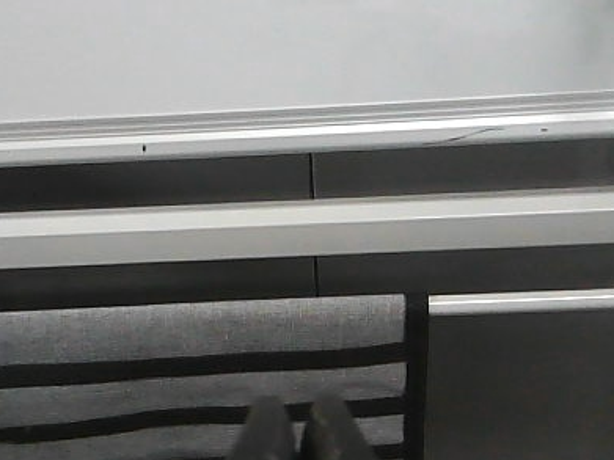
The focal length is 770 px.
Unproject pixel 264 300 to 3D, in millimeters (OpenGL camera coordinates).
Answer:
(-21, -35, -385)

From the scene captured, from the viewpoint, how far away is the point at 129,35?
29.9 centimetres

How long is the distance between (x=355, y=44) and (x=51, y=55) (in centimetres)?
11.9

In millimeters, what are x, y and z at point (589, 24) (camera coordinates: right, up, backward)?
(108, 79, -300)

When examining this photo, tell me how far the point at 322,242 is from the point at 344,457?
0.262 metres

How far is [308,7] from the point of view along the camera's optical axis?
293mm

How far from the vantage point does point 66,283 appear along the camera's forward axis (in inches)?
14.67

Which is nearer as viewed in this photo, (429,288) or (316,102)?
(316,102)

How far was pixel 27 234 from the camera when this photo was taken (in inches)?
13.73

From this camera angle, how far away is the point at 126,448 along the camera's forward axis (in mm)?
444

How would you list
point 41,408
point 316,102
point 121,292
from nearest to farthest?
point 316,102, point 121,292, point 41,408

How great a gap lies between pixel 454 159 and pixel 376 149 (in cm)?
3.6

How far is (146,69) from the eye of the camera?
0.308m

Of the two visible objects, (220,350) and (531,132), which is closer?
(531,132)

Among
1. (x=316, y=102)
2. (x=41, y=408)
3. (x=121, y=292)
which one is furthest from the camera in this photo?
(x=41, y=408)

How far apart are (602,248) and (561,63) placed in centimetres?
10.8

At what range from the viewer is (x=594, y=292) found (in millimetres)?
394

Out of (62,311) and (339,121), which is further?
(62,311)

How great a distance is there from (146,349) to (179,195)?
0.092m

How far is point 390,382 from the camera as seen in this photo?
1.358 feet

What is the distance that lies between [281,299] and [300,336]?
2.3 centimetres

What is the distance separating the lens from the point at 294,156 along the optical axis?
33.2 centimetres

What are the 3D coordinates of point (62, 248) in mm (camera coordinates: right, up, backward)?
(-112, -9, -353)
